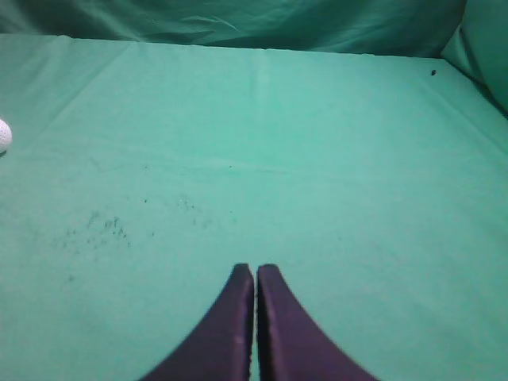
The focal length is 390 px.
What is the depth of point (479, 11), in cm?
59.1
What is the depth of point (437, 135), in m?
0.461
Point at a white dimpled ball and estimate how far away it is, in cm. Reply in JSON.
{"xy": [5, 135], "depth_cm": 38.4}
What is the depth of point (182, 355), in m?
0.070
